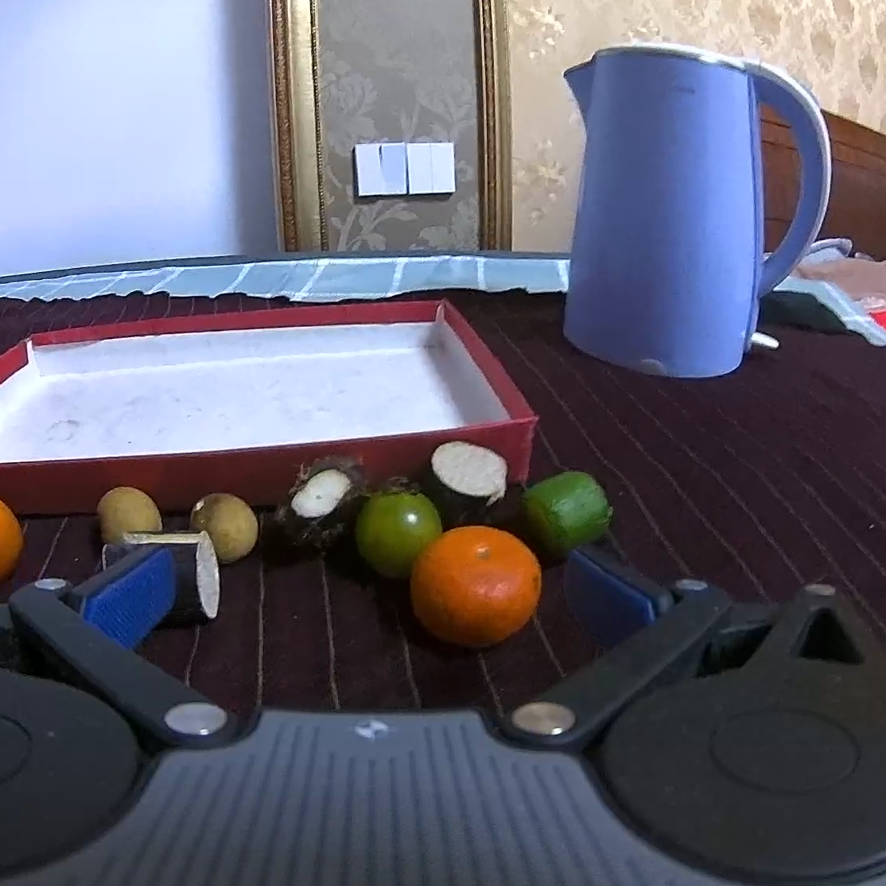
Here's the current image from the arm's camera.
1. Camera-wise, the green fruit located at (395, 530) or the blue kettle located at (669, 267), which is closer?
green fruit
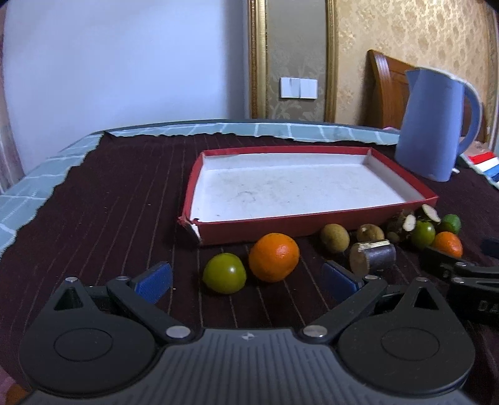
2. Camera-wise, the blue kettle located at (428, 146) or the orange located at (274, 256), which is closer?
orange
